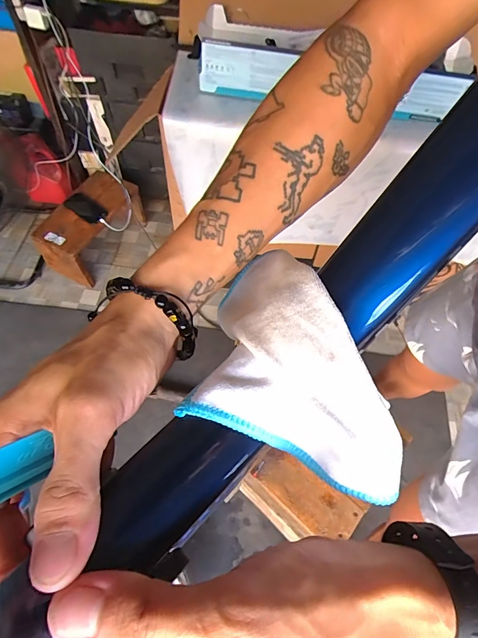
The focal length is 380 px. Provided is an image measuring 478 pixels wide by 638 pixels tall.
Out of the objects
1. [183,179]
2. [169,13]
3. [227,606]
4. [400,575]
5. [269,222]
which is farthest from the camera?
[169,13]

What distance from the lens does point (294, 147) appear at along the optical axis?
9.39 inches

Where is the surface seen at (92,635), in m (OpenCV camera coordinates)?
(-0.051, 0.110, 0.132)

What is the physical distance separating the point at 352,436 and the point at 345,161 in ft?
0.613

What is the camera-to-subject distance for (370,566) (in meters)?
0.162

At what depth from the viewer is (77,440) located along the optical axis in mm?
156

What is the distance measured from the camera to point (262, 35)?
0.997 metres

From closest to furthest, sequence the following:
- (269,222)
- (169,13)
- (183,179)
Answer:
(269,222)
(183,179)
(169,13)

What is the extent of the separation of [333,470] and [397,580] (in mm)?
50

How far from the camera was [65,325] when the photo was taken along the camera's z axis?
1.365m

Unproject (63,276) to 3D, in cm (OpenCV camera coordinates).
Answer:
(-67.4, -16.2, 145.3)

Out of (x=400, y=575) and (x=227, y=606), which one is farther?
(x=400, y=575)

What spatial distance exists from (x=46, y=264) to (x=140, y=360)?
1448 millimetres

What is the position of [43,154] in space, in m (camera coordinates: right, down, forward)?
(-0.729, -0.615, 1.410)

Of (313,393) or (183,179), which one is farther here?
(183,179)

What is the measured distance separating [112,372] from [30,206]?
1740 mm

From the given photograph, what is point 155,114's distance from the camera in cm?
92.7

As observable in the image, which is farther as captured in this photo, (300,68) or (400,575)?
(300,68)

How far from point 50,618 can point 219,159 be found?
1.004 metres

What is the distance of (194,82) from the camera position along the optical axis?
970 mm

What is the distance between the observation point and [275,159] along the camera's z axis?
23.6 cm

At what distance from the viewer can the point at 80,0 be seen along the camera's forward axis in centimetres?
105.5

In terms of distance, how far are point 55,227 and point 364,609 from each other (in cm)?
142.3
